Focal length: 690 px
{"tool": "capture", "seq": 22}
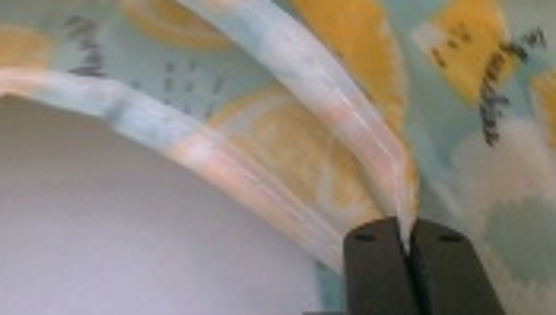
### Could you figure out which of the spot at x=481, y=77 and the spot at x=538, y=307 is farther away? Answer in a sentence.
I'd go with the spot at x=481, y=77.

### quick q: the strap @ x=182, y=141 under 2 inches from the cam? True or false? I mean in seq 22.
false

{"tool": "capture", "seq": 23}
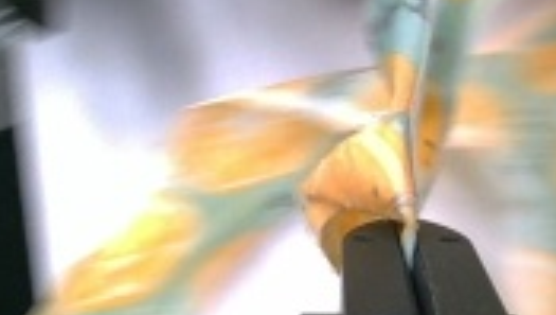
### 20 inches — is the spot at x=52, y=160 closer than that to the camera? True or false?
true

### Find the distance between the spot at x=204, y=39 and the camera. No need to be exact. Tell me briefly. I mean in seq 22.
About 5 inches.

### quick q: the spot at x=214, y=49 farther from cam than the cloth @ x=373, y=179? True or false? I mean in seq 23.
true

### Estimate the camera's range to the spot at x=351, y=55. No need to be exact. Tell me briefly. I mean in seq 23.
About 10 inches from the camera.

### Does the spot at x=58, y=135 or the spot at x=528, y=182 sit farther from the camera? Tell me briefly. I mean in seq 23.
The spot at x=58, y=135, I'd say.

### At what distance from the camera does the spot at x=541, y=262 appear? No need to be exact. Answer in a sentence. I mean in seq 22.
The depth is 4 inches.

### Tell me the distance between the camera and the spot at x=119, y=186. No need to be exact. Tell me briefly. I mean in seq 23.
Close to 9 inches.

